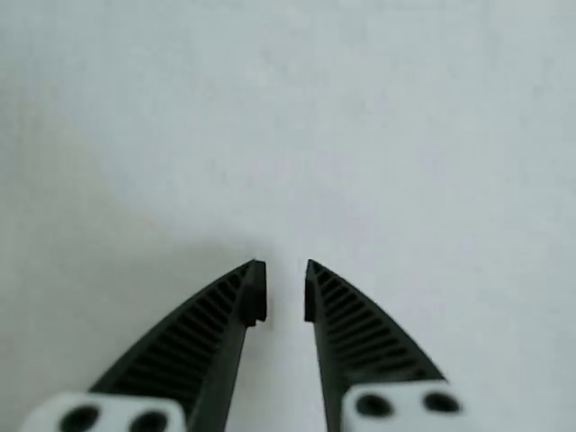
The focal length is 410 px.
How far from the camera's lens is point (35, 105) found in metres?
0.154

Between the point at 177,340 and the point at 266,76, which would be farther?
the point at 266,76

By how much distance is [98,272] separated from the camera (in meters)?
0.146

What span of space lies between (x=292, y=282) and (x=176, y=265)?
0.042m

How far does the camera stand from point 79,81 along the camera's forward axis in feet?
0.511

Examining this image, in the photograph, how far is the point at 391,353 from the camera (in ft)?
0.292

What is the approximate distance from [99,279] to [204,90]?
80 mm

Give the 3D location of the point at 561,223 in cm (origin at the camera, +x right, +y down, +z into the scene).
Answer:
(10.0, 0.3, 15.0)

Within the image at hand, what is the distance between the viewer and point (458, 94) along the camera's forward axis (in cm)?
15.8

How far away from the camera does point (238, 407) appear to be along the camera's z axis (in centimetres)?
13.8

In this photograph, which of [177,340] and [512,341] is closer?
[177,340]

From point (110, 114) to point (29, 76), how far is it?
36mm

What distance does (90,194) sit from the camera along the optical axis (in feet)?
0.491

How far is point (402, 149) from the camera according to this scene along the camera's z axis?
0.154 meters

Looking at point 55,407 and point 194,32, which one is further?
point 194,32

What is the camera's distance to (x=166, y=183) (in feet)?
0.494

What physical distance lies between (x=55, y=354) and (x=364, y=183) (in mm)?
125

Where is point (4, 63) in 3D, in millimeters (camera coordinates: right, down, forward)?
(-110, -59, 157)

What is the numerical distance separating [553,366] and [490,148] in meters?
0.080

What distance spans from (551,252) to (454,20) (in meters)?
0.097

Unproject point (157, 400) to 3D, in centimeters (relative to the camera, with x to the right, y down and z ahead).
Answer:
(-2.5, 3.4, 7.6)
